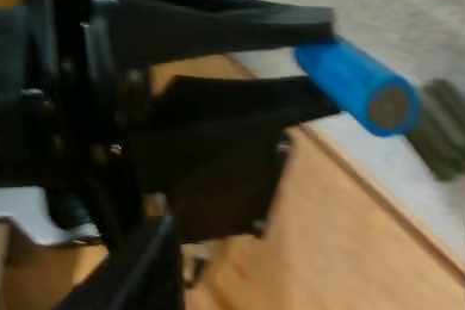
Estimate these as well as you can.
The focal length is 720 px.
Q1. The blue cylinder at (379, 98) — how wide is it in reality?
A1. Maybe 1.7 cm.

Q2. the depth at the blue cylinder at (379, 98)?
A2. I'd estimate 20.1 cm.

